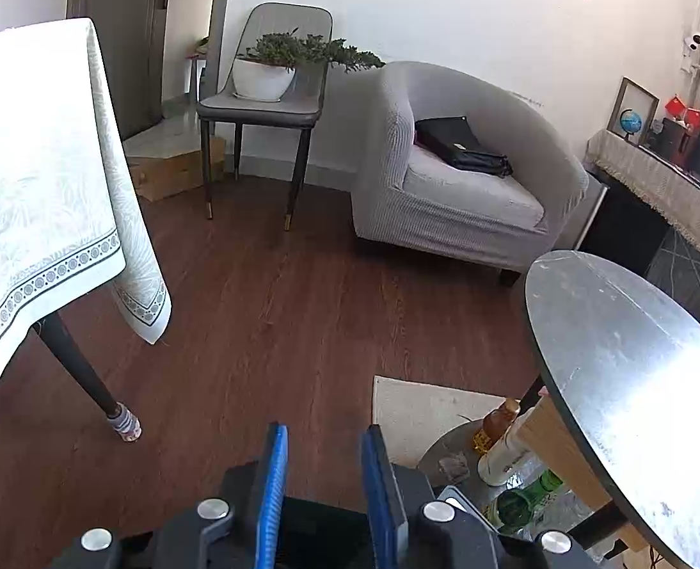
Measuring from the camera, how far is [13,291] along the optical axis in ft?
0.876

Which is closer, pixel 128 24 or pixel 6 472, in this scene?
pixel 6 472

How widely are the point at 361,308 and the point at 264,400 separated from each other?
0.430m

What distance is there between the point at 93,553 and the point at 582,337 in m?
0.389

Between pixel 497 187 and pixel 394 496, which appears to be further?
pixel 497 187

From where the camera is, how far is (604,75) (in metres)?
1.353

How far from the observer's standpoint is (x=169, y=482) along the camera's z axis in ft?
1.989

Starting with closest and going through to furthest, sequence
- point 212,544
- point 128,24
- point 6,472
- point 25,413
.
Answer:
point 212,544
point 6,472
point 25,413
point 128,24

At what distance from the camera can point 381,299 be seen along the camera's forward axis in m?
1.188

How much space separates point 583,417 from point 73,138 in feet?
1.628

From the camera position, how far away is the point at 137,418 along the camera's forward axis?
675mm

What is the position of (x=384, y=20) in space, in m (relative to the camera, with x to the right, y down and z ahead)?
(0.158, -1.093, 1.352)

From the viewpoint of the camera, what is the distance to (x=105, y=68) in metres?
1.662

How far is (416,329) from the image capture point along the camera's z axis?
1.108 m

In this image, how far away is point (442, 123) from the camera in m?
1.413

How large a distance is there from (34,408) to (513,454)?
0.968 metres

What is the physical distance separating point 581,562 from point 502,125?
157.7cm

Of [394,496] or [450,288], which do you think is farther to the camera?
[450,288]

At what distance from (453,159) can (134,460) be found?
1.237 m

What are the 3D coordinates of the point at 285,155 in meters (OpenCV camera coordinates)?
(-0.285, -0.596, 1.726)

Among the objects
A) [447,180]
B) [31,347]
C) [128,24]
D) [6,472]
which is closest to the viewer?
[6,472]

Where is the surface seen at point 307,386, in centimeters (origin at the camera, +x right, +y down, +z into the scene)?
(-9.6, 23.0, 86.8)

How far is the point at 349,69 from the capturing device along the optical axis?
131.9cm
